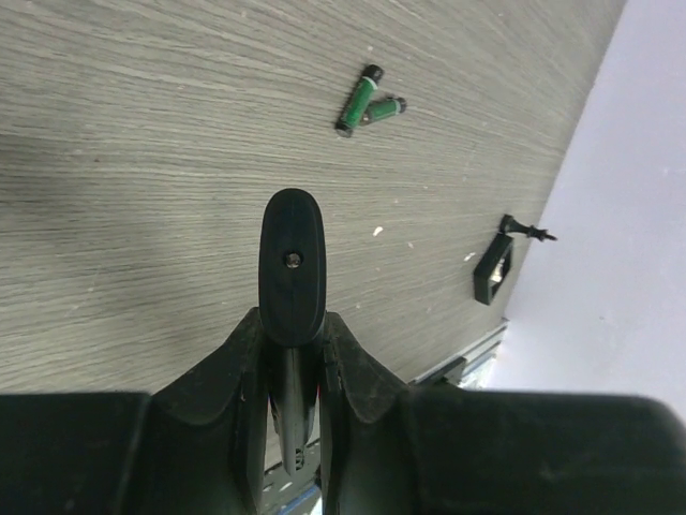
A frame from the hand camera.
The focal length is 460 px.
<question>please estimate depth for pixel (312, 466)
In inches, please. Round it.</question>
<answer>16 in</answer>
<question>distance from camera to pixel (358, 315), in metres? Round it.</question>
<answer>0.38 m</answer>
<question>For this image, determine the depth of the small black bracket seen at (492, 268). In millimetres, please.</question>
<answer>586 mm</answer>
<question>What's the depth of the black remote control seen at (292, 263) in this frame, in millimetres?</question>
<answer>103 mm</answer>
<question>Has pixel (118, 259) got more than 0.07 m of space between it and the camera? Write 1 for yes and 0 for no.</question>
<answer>1</answer>
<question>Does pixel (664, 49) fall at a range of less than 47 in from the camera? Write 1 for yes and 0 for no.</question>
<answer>1</answer>
